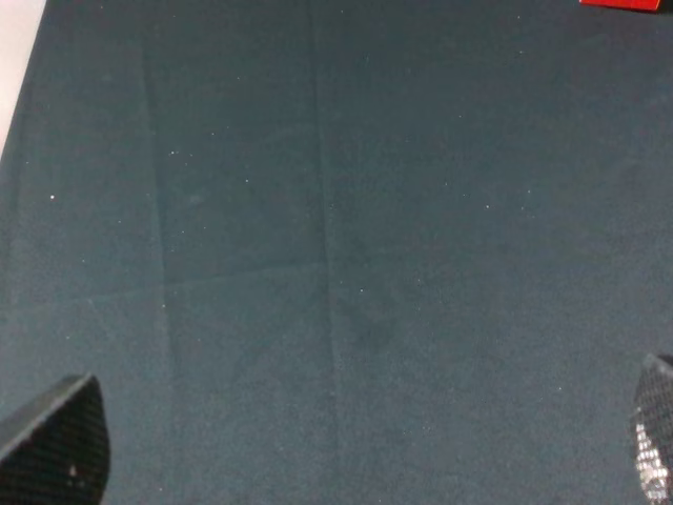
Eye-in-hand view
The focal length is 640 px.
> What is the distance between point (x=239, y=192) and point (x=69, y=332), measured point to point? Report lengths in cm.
13.2 cm
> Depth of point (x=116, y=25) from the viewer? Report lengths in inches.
19.6 in
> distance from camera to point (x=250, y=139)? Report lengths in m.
0.434 m
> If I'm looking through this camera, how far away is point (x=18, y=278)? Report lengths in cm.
39.1 cm
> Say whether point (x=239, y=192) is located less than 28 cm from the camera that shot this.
no
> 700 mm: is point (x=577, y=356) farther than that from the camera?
no
